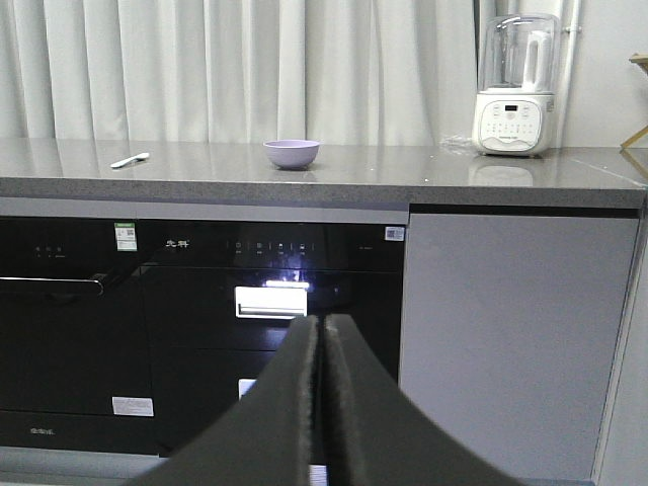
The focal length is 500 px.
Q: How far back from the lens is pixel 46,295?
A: Its depth is about 45.7 in.
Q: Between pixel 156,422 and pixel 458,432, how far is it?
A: ~28.9 in
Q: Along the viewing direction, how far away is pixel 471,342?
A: 44.5 in.
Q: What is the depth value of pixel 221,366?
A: It's roughly 47.2 in from the lens.
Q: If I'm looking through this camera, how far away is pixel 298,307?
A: It's 44.9 in away.
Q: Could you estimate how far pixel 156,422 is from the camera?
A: That's 49.5 in.
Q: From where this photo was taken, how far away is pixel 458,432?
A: It's 47.5 in away.
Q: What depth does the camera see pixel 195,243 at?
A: It's roughly 43.7 in from the lens.
